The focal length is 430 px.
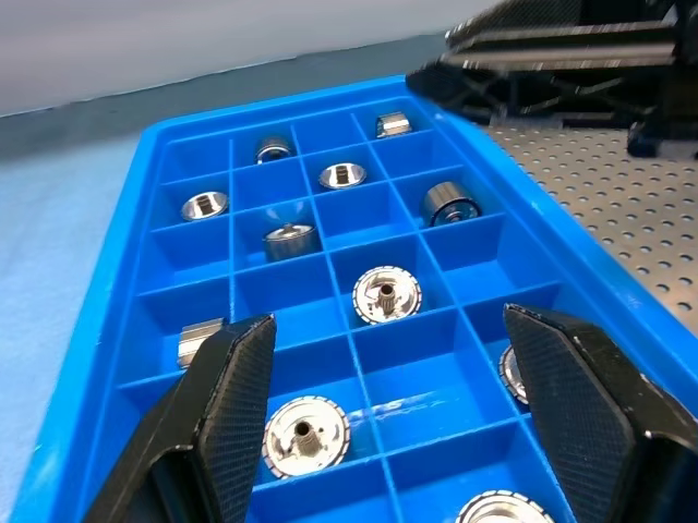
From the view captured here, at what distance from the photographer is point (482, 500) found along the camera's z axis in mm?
158

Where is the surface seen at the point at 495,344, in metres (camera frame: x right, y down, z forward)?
(0.074, 0.042, 0.219)

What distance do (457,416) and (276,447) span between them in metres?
0.082

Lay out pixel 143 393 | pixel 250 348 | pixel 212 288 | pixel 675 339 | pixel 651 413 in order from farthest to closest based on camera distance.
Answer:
1. pixel 212 288
2. pixel 143 393
3. pixel 675 339
4. pixel 250 348
5. pixel 651 413

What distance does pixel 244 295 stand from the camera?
0.235m

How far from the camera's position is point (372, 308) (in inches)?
8.79

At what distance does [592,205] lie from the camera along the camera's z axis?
0.302 meters

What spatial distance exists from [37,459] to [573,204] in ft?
1.071

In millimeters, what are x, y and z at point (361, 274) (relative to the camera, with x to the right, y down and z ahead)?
(7, 6, 244)

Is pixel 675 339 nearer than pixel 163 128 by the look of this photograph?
Yes

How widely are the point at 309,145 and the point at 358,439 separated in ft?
0.782

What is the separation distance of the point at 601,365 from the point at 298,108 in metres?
0.318

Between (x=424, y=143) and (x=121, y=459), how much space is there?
30.2 centimetres

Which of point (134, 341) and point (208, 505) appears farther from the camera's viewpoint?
point (134, 341)

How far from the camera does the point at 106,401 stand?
0.554ft

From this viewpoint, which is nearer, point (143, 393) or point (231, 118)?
point (143, 393)

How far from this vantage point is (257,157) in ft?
1.069

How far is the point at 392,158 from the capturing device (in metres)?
0.324

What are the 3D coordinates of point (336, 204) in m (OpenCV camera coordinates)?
(-0.008, -0.038, 0.278)

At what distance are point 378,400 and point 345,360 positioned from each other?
0.025 metres

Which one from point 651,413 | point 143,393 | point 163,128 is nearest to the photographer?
point 651,413

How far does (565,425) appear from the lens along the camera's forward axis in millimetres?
77

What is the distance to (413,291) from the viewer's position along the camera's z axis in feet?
0.746
